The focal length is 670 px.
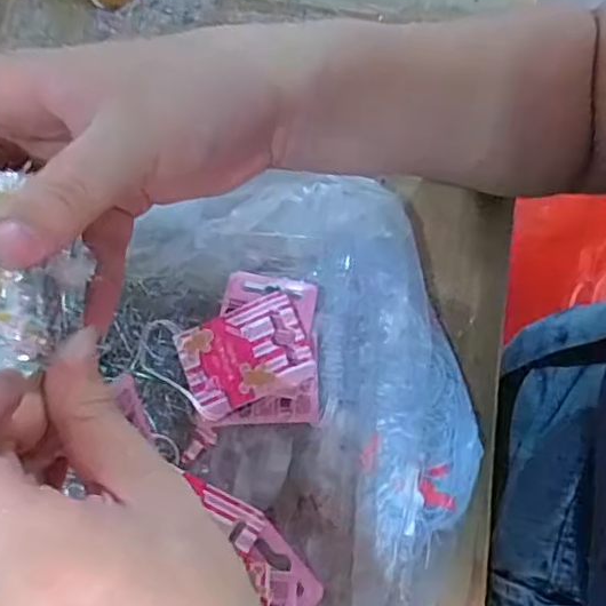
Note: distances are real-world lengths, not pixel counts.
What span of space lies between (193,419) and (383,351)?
0.10 m

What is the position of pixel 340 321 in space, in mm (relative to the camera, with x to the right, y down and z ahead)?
(18, 10, 341)

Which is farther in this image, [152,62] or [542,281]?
[542,281]

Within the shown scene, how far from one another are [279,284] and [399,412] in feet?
0.29

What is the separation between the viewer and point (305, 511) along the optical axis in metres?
0.31

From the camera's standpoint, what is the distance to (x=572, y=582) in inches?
14.69

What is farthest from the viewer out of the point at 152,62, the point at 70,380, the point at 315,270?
the point at 315,270

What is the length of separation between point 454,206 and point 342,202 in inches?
3.07

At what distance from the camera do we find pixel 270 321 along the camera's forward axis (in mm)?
324

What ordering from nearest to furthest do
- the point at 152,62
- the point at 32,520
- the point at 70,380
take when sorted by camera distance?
the point at 32,520, the point at 70,380, the point at 152,62

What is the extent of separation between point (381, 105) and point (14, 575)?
216 mm

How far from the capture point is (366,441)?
0.32 m

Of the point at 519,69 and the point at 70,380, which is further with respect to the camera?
the point at 519,69

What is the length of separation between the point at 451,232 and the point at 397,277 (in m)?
0.07

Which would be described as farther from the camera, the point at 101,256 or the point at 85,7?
the point at 85,7

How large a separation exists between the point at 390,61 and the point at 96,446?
0.19 m

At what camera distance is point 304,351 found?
1.049 feet

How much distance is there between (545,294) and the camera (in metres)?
1.01

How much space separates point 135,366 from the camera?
12.88 inches

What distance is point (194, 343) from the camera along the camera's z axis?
32.5 cm

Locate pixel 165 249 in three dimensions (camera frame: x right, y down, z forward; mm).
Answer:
(-73, -28, 354)

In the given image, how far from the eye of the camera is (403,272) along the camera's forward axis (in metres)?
0.33

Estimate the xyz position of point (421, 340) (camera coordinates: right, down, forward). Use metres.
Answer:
(0.057, 0.018, 0.325)
